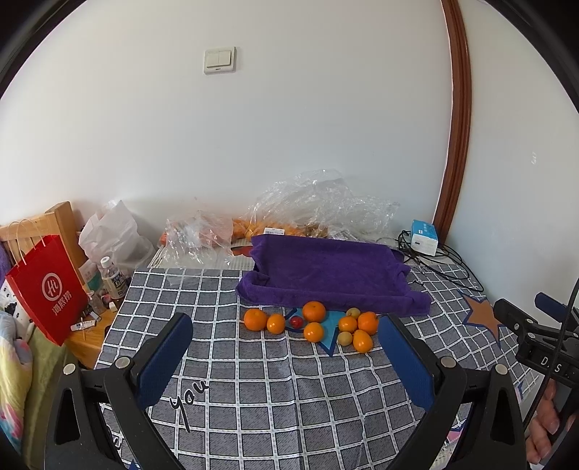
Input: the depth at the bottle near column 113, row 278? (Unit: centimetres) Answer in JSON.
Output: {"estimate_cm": 43.9}
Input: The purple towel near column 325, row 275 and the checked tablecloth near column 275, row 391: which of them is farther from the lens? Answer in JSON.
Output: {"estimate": "purple towel"}
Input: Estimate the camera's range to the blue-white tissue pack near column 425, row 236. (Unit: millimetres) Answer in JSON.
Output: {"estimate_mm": 575}
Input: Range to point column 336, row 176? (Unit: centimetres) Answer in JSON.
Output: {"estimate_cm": 62.3}
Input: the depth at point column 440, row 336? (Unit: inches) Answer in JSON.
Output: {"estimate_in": 13.2}
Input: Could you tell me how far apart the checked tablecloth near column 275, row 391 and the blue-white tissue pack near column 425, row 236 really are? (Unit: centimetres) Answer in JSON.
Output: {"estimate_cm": 58.5}
